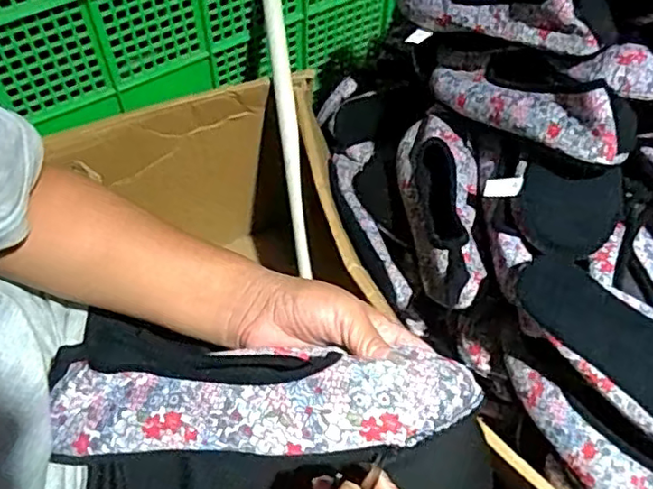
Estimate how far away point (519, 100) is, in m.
0.604
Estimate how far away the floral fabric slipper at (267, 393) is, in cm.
36.2
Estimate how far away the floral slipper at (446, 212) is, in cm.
66.5
